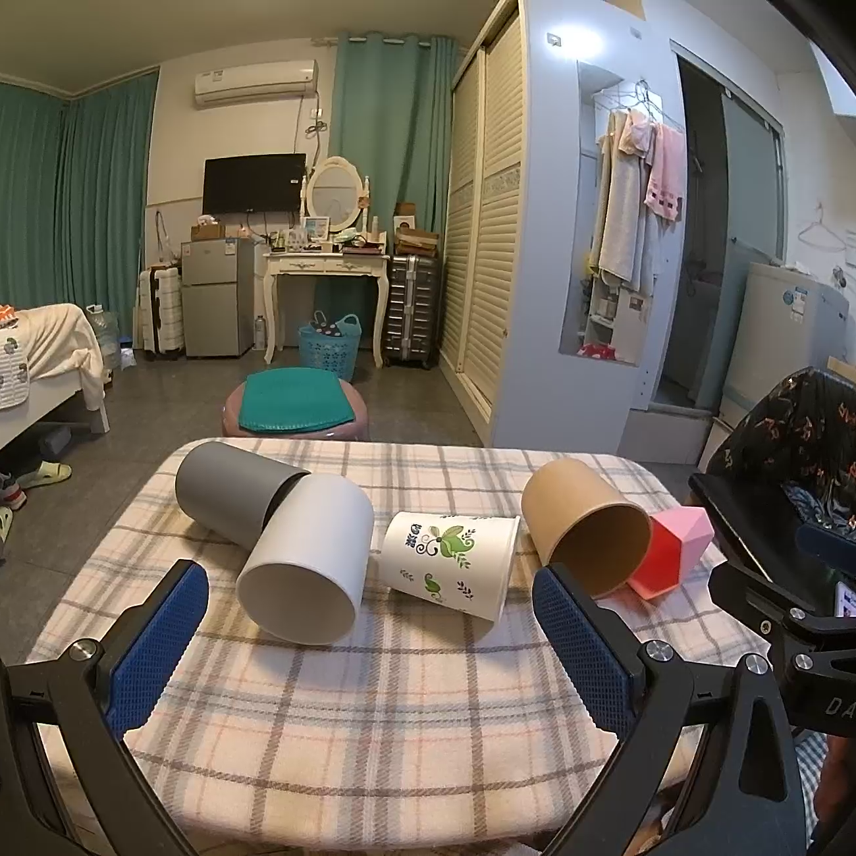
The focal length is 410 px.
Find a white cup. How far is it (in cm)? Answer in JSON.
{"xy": [312, 560], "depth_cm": 20.1}
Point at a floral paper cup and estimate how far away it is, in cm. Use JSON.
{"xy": [453, 562], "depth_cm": 22.7}
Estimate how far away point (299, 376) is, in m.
0.801
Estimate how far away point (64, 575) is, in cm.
82.3
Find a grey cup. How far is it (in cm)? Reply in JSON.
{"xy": [226, 491], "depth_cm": 27.2}
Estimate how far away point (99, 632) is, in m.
0.207
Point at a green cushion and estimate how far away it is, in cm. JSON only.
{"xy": [294, 409], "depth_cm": 65.3}
